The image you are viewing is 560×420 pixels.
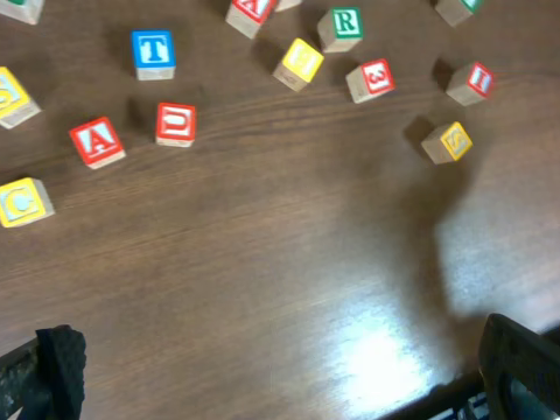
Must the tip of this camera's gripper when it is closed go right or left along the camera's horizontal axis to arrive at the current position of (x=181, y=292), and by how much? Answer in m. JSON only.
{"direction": "left", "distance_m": 0.086}

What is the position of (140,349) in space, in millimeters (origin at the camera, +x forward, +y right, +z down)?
(328, -122, 122)

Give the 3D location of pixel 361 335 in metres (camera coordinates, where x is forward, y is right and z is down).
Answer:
(0.396, 0.084, 0.131)

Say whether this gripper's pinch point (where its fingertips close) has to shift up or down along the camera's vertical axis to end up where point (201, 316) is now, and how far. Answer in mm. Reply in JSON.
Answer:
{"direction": "down", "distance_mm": 64}

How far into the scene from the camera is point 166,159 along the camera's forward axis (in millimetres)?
336

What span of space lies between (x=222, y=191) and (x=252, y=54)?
13.6 centimetres

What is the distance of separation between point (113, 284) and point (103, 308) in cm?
2.2

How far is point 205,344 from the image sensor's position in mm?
346

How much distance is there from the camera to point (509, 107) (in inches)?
18.22

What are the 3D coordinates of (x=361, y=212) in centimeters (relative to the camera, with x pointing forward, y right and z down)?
(39.7, 8.4, 0.3)

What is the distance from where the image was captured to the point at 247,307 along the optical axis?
1.177 ft

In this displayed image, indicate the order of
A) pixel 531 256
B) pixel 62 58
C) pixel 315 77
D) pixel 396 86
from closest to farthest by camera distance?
pixel 62 58 < pixel 315 77 < pixel 396 86 < pixel 531 256

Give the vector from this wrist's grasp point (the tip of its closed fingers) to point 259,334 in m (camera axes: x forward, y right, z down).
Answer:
(0.267, -0.016, 0.085)

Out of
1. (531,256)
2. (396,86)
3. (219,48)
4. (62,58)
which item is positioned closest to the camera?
(62,58)

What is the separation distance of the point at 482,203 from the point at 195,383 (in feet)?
1.217

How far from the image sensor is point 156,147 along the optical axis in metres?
0.333

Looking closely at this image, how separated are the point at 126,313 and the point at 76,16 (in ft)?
0.842

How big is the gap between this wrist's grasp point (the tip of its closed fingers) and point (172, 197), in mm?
264

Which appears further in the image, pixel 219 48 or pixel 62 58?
pixel 219 48

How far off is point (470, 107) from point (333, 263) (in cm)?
24.8

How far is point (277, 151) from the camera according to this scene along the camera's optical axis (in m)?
0.369

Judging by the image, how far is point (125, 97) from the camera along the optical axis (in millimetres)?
326

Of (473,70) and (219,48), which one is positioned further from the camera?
(473,70)

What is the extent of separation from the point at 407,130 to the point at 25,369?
1.344 feet

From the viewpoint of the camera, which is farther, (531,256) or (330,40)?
(531,256)

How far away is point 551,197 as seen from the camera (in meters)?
0.483

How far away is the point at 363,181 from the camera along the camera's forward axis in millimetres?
398
